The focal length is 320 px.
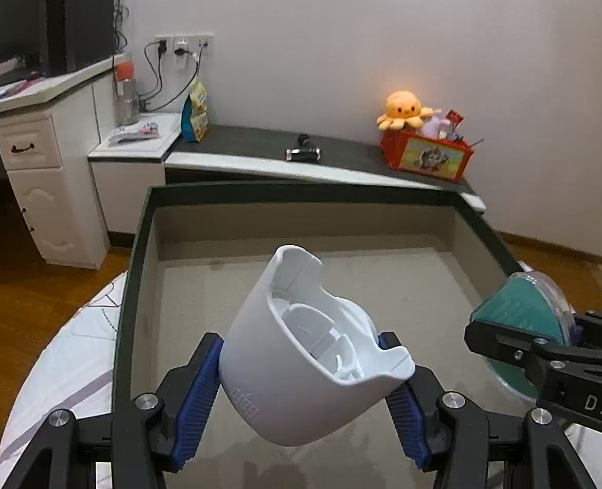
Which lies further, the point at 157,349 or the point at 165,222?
the point at 165,222

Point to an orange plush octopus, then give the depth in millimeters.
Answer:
[402,112], 1047 millimeters

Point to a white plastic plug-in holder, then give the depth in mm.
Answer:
(304, 356), 77 mm

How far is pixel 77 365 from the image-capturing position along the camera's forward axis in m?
0.16

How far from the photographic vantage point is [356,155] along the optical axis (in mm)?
1187

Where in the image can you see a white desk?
[37,125]

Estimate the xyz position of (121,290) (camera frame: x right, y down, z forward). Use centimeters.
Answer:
(-13.6, 3.4, 21.2)

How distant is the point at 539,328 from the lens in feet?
0.39

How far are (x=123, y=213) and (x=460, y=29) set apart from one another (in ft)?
5.01

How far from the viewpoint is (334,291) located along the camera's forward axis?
0.24 m

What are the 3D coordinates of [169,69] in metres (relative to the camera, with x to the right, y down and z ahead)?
(-0.525, -0.710, 1.056)

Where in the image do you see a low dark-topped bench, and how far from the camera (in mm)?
[330, 156], 1134 mm

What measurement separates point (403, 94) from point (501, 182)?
79.9 centimetres

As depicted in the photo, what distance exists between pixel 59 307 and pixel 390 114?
1432 mm

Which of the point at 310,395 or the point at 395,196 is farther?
the point at 395,196

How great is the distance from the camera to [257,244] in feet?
0.85

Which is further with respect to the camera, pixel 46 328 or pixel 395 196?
pixel 46 328

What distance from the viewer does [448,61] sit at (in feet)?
3.43

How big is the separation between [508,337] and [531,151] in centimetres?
166.9

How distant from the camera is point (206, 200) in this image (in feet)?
0.76

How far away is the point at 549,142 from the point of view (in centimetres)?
122.3
